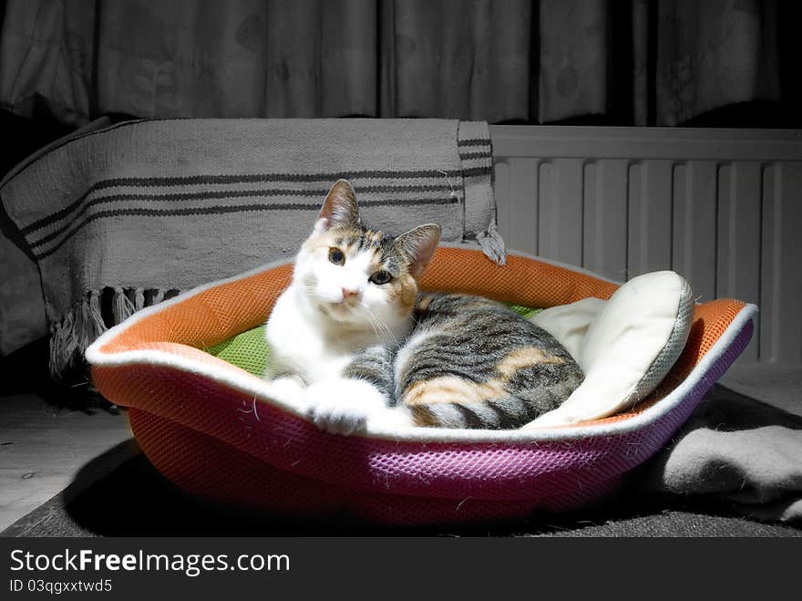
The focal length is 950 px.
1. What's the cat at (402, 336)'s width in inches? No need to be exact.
11 inches
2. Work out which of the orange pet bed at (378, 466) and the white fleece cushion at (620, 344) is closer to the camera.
The orange pet bed is nearer.
